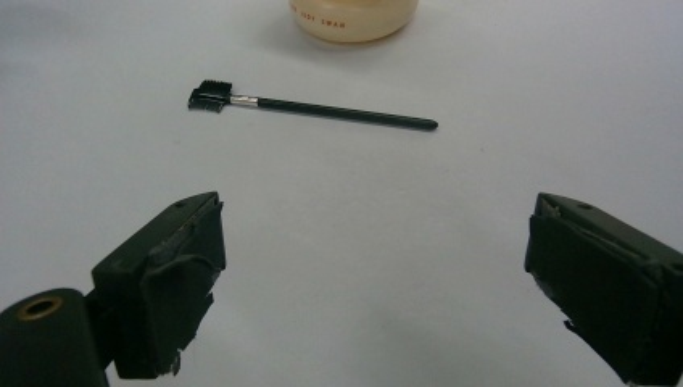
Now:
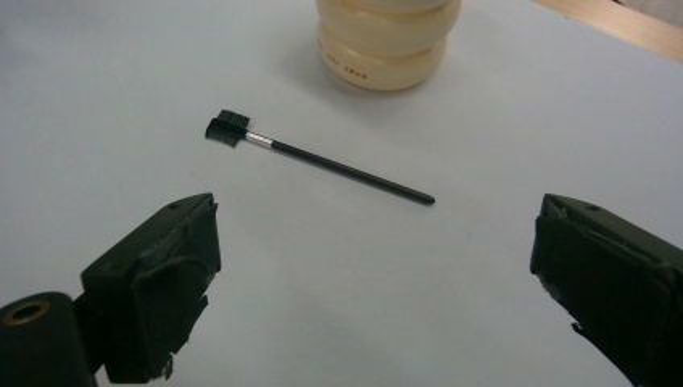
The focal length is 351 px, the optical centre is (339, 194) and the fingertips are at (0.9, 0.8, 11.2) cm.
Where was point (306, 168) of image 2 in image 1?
[295, 118]
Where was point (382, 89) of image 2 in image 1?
[362, 40]
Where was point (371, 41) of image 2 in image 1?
out of view
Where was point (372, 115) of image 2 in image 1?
[356, 64]
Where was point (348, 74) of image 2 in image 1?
[326, 28]
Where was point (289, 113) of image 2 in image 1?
[271, 75]
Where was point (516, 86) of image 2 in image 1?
[497, 19]
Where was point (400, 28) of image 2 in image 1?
out of view
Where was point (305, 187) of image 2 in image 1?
[297, 135]
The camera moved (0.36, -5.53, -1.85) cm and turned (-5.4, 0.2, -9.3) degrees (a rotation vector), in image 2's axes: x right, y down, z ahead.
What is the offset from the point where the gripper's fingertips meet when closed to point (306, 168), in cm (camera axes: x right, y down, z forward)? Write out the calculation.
Same point in image 1: (295, 118)
Lens distortion: small
With the camera's turn undone = (295, 118) rotated by (5.4, -0.2, 9.3) degrees = (309, 76)
Parallax in y = 76 - 168 = -92 px
Pixels from centre = 76 - 194 = -118 px
Depth = (focal length · move down - pixels from centre · move ahead) / parallax = (351 · (-5.53) - (-118) · (-1.85)) / (-92) = (-1941.03 - 218.3) / (-92) = -2159.33 / (-92) = 23.5 cm
Right of the camera = (x - centre x) · depth / focal length = (306 - 339) · 23.5 / 351 = -2.2 cm
Down from the camera = (y - centre y) · depth / focal length = (168 - 194) · 23.5 / 351 = -1.7 cm
Offset = (right, down, depth) - fingertips = (-2.2, -1.7, 23.5) - (0.9, 0.8, 11.2) = (-3.1, -2.5, 12.3) cm
Between the fingers? no
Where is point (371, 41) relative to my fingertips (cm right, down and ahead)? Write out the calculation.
Same point in image 1: out of view, so can't triangulate
Depth ≈ 22.8 cm
Right of the camera = (x - centre x) · depth / focal length = (371 - 339) · 22.8 / 351 = 2.1 cm
Down from the camera = (y - centre y) · depth / focal length = (41 - 194) · 22.8 / 351 = -9.9 cm
Offset = (right, down, depth) - fingertips = (2.1, -9.9, 22.8) - (0.9, 0.8, 11.2) = (1.2, -10.7, 11.6) cm
Between the fingers? no
